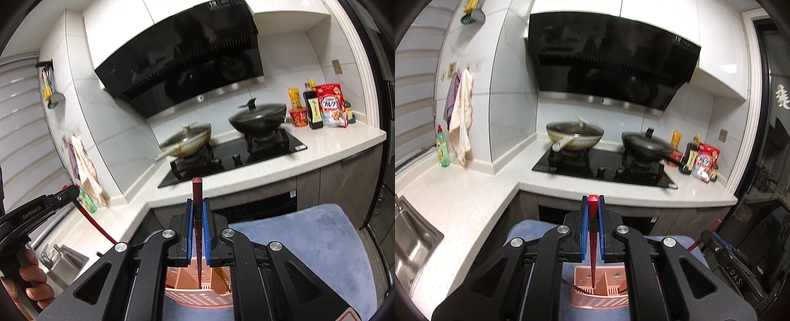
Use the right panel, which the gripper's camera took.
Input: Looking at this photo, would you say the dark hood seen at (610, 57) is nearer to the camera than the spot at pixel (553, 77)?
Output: yes
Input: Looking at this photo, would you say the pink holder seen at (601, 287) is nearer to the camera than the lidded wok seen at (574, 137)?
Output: yes
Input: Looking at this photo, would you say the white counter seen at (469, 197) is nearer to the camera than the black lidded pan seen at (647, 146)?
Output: yes
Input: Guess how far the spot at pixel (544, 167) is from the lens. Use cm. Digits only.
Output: 71.8
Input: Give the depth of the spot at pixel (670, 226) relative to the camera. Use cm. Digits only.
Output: 71.9
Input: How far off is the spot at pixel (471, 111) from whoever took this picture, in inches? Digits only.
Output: 18.7
